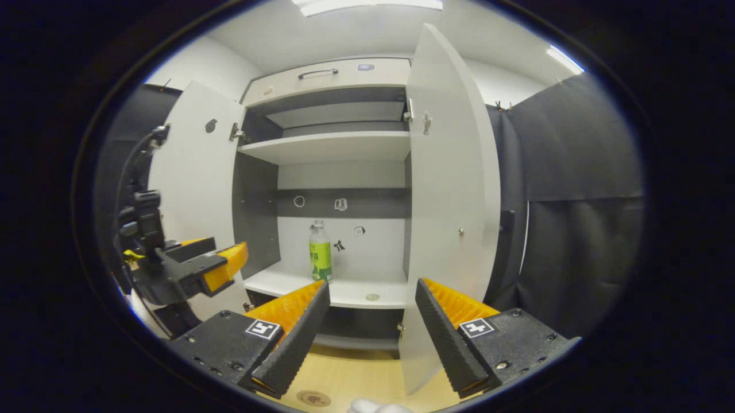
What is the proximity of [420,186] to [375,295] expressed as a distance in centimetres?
33.1

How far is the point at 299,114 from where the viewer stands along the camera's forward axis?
0.513 m

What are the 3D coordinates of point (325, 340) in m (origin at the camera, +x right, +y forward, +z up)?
(-0.150, 0.474, -0.510)

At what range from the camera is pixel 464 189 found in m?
0.147

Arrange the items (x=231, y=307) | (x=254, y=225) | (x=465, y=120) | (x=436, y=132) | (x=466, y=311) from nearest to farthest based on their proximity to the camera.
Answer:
(x=466, y=311)
(x=465, y=120)
(x=436, y=132)
(x=231, y=307)
(x=254, y=225)

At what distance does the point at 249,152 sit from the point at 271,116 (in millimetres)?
189

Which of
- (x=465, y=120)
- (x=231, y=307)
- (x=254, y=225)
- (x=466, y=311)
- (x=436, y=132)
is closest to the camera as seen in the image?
(x=466, y=311)

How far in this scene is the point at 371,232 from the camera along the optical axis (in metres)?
0.600

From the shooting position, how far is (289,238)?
64.9 cm

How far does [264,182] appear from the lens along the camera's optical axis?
546 millimetres

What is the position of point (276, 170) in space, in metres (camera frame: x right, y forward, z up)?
(-0.343, 0.610, 0.171)

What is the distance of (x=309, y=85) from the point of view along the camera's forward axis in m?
0.351

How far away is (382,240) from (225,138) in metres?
0.590

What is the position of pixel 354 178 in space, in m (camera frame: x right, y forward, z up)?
(-0.046, 0.597, 0.122)

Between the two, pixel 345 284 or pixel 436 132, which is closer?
pixel 436 132

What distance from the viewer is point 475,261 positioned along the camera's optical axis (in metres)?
0.123

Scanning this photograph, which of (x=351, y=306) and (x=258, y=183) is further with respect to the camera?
(x=258, y=183)

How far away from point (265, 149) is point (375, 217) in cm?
41.3

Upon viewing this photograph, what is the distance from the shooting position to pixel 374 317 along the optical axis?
0.575m

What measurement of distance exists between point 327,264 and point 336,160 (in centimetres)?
37.2

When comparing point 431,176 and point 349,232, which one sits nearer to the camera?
point 431,176

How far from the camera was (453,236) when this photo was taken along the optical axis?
0.558ft

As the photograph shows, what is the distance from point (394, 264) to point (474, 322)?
555 mm
